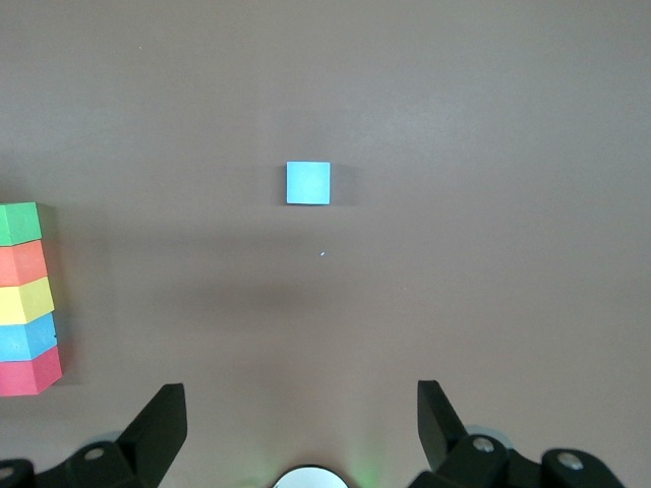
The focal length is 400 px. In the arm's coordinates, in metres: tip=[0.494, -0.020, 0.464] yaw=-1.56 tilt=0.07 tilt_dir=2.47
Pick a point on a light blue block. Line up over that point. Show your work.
Light blue block: at (308, 177)
Spot straight below the gripper: (331, 232)
Offset right in the picture ≈ -0.030 m
Offset up in the picture ≈ 0.086 m
Picture right, in the arm's axes = (cos(yaw), sin(yaw)) = (cos(-1.56), sin(-1.56)) = (0.011, -1.000)
Picture up, in the arm's axes = (-sin(yaw), cos(yaw)) = (1.000, 0.011)
Move = offset right × picture right + offset up × picture up = -0.030 × (0.011, -1.000) + 0.086 × (1.000, 0.011) = (0.086, 0.031) m
Goal = tip + move = (0.494, -0.020) + (0.086, 0.031) = (0.580, 0.011) m
Length of the move = √(0.086² + 0.031²) = 0.091 m
Lined up before the move (within 0.02 m)? 0.091 ≥ 0.02, so no
